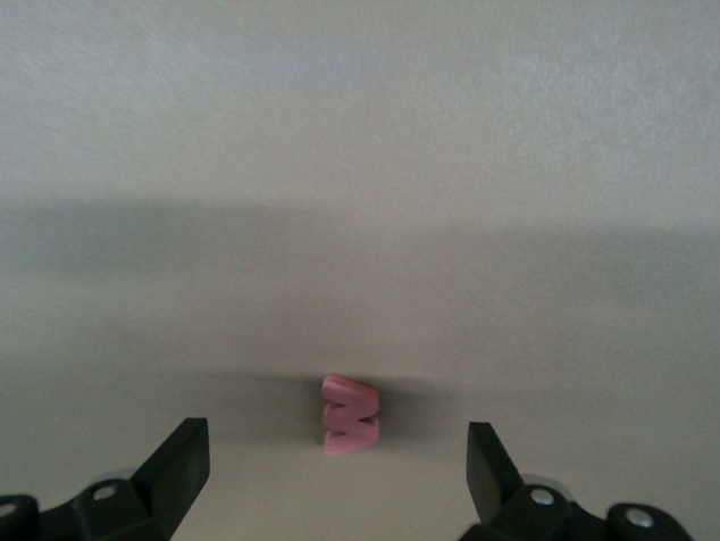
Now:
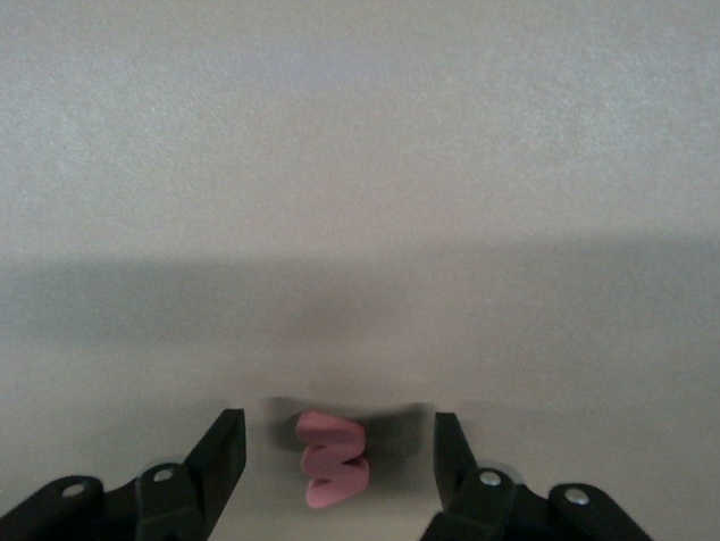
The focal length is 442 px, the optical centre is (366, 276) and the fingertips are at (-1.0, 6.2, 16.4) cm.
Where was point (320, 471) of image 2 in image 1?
[338, 425]
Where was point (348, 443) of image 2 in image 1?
[364, 403]
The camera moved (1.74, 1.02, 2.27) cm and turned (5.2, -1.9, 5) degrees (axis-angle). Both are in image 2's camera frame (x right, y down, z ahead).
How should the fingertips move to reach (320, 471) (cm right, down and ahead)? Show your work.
Same point in image 1: (338, 425)
Lens distortion: small
Without the rotation = (338, 425) rotated by (-5.2, 1.9, -5) degrees = (367, 472)
Parallax in x = 367 − 320 = 47 px
Pixels from centre = 367 − 366 = 1 px
Depth = (focal length × move right − pixels from centre × move ahead) ÷ parallax = (442 × 1.74 − 1 × 2.27) ÷ 47 = (769.08 − 2.27) ÷ 47 = 766.81 ÷ 47 = 16.3 cm
Right of the camera = (x − centre x) × depth ÷ focal length = (320 − 366) × 16.3 ÷ 442 = -1.7 cm
Down from the camera = (y − centre y) × depth ÷ focal length = (471 − 276) × 16.3 ÷ 442 = 7.2 cm
From the fingertips = (right, down, depth) − fingertips = (-1.7, 7.2, 16.3) − (-1.0, 6.2, 16.4) = (-0.7, 1.0, -0.1) cm
Between the fingers? yes
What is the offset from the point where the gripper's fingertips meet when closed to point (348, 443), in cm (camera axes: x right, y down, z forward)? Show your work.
Same point in image 1: (364, 403)
Lens distortion: small
Without the rotation = (364, 403) rotated by (-5.2, 1.9, -5) degrees = (392, 447)
Parallax in x = 392 − 348 = 44 px
Pixels from centre = 392 − 366 = 26 px
Depth = (focal length × move right − pixels from centre × move ahead) ÷ parallax = (442 × 1.74 − 26 × 2.27) ÷ 44 = (769.08 − 59.02) ÷ 44 = 710.06 ÷ 44 = 16.1 cm
Right of the camera = (x − centre x) × depth ÷ focal length = (348 − 366) × 16.1 ÷ 442 = -0.7 cm
Down from the camera = (y − centre y) × depth ÷ focal length = (443 − 276) × 16.1 ÷ 442 = 6.1 cm
From the fingertips = (right, down, depth) − fingertips = (-0.7, 6.1, 16.1) − (-1.0, 6.2, 16.4) = (0.3, -0.1, -0.3) cm
Between the fingers? yes
